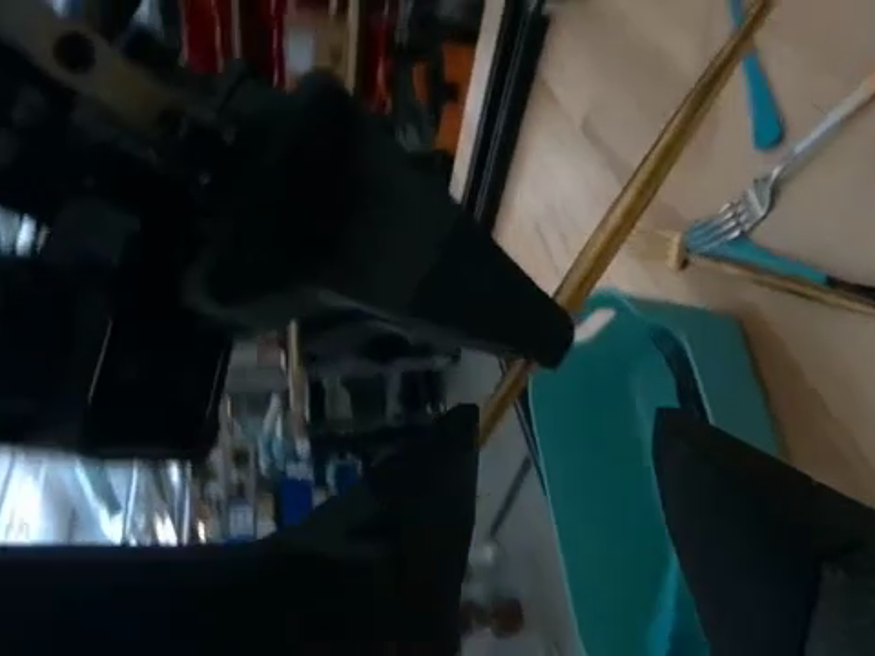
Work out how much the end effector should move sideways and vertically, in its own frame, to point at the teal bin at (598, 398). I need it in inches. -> right by 1.7 inches, down by 5.2 inches
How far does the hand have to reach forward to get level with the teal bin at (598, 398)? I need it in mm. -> around 287 millimetres
